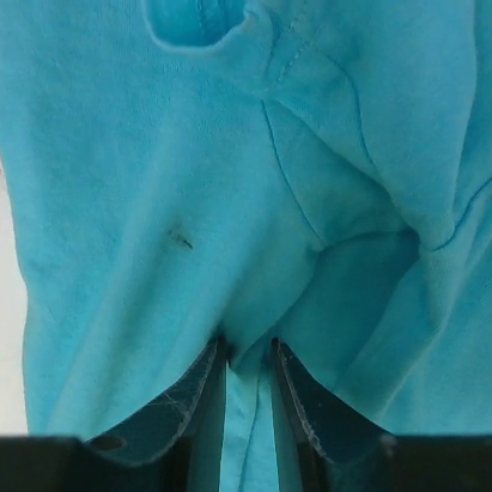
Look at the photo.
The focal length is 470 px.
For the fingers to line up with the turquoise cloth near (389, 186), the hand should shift 1.3in right.
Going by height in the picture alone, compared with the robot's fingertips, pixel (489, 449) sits lower.
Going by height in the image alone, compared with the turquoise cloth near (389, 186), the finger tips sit lower.
